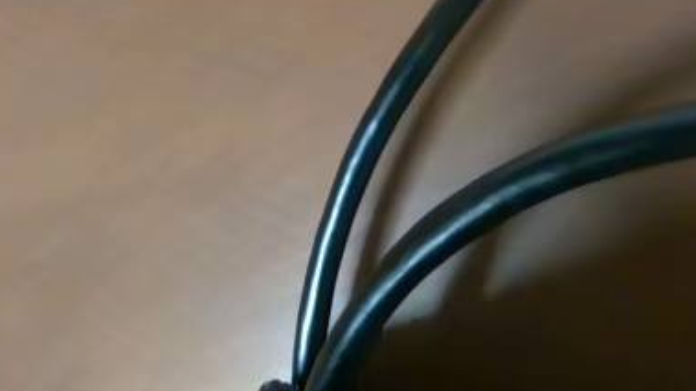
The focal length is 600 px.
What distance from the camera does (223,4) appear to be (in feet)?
0.340

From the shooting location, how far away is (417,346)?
0.294ft

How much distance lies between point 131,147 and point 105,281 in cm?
2.8

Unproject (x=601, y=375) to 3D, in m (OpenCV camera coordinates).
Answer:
(0.033, 0.024, 0.080)

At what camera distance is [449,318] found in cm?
8.8

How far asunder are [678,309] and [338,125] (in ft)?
0.172

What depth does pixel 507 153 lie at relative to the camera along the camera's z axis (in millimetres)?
84

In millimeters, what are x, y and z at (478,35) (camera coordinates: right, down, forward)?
(18, -22, 86)

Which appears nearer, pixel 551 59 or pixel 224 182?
pixel 551 59

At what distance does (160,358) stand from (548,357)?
0.069 metres

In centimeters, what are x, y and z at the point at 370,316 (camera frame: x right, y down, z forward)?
(0.3, 1.7, 8.2)

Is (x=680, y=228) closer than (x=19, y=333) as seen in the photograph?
Yes

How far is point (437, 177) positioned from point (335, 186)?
0.015m

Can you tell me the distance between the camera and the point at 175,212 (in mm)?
108

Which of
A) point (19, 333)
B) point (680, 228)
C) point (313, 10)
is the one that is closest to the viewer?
point (680, 228)

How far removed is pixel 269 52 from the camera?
100mm

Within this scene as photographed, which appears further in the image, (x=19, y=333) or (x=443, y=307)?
(x=19, y=333)

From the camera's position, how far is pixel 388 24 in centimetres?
9.1

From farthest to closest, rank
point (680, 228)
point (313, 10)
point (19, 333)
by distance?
point (19, 333) > point (313, 10) > point (680, 228)

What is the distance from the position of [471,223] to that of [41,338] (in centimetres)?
9.9

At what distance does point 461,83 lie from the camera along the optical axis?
8.7 centimetres

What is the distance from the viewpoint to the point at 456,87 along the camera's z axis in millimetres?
87
